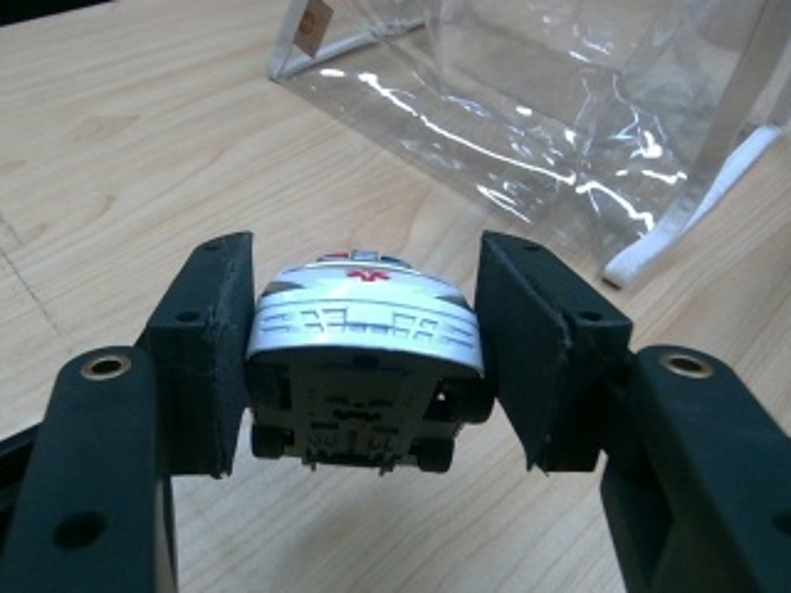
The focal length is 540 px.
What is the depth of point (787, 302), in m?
0.23
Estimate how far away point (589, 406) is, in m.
0.08
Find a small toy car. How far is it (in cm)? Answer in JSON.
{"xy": [367, 386], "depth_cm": 9.5}
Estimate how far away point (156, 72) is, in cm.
34.8
